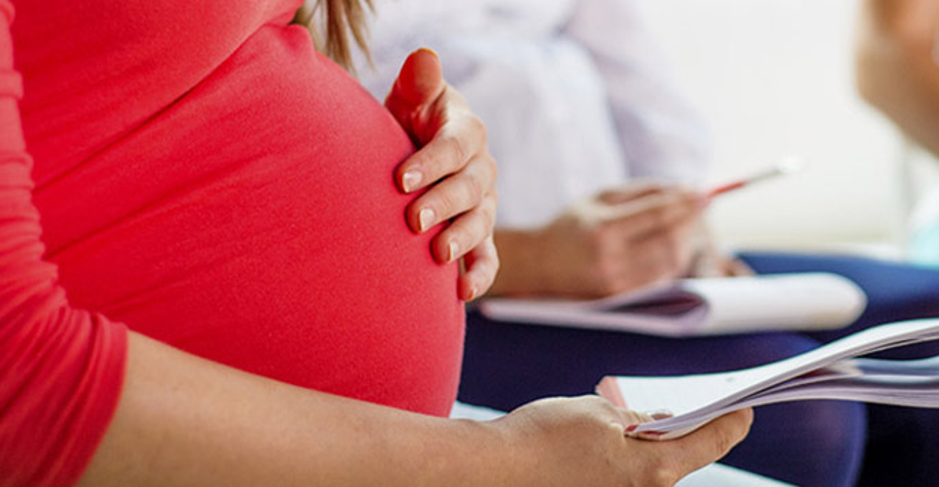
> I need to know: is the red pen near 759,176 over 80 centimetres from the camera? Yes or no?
Yes
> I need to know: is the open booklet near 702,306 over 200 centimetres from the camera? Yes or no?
No
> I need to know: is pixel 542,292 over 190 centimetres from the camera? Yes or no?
No
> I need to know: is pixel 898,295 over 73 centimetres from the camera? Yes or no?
Yes
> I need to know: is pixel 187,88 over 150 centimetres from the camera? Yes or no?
No
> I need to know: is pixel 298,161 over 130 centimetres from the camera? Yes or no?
No
